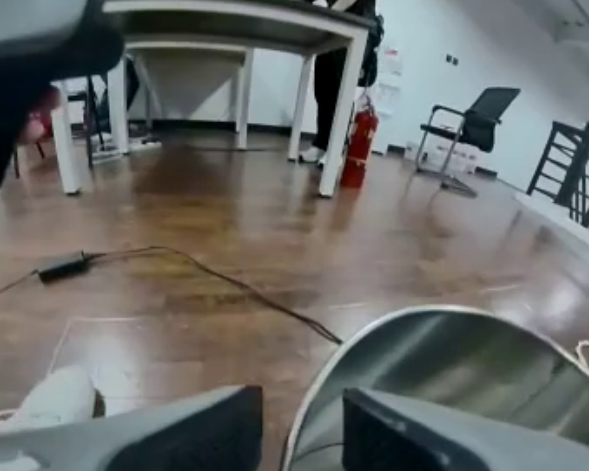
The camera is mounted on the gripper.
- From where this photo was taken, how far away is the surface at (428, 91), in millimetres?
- 2844 millimetres.
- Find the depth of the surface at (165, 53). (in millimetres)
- 2019 millimetres.
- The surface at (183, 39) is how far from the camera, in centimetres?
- 123.8 centimetres.
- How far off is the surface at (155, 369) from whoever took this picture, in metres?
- 0.375 metres.
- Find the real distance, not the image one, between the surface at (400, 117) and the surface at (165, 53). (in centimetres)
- 262.2 centimetres.
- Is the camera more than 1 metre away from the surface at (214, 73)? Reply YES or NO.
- YES.
